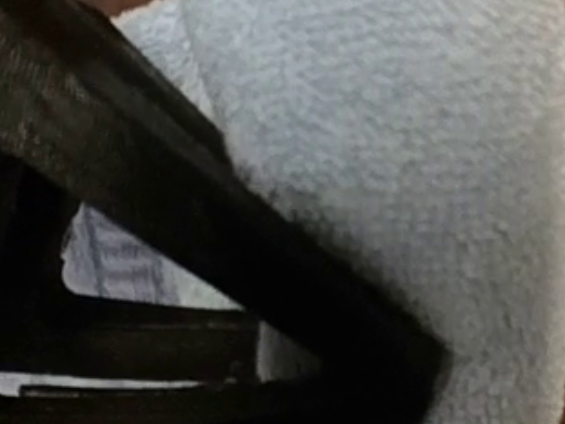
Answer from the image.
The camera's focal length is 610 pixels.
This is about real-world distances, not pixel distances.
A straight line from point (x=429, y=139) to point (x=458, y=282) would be 2 cm long.
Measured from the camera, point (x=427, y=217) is 7 cm away.
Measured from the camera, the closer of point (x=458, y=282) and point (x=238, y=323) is point (x=458, y=282).
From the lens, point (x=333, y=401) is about 8 cm away.
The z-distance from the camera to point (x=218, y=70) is 8 cm.
